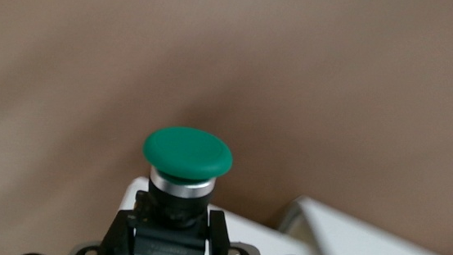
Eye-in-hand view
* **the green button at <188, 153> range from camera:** 13.3 centimeters
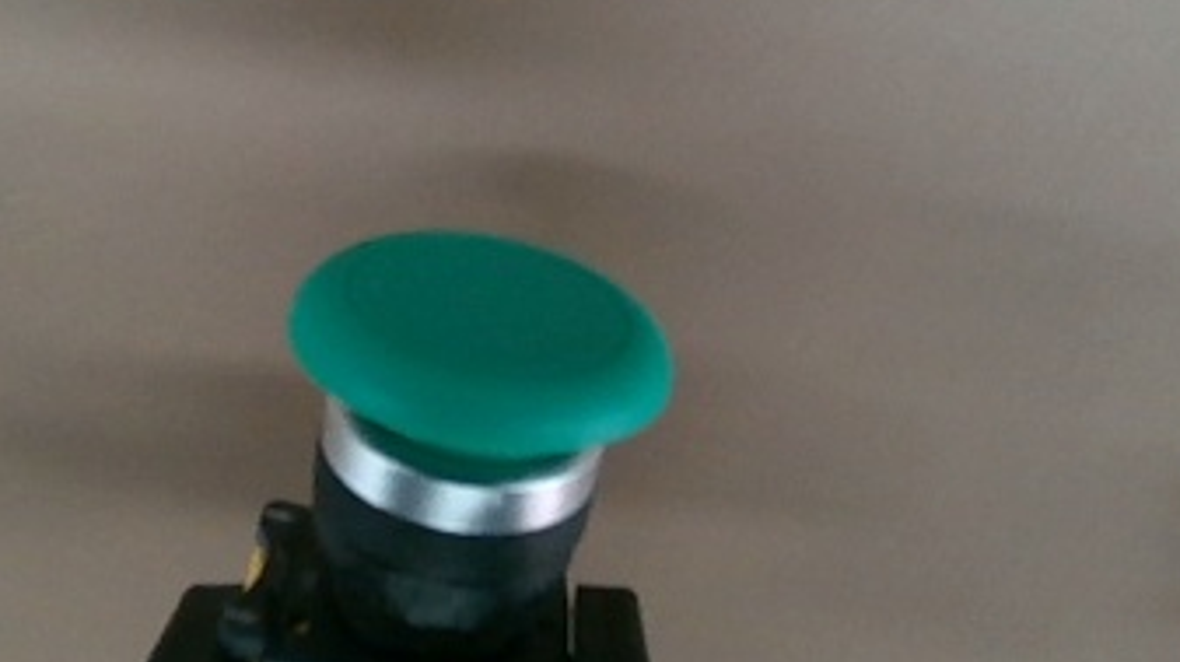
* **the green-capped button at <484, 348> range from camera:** 13.1 centimeters
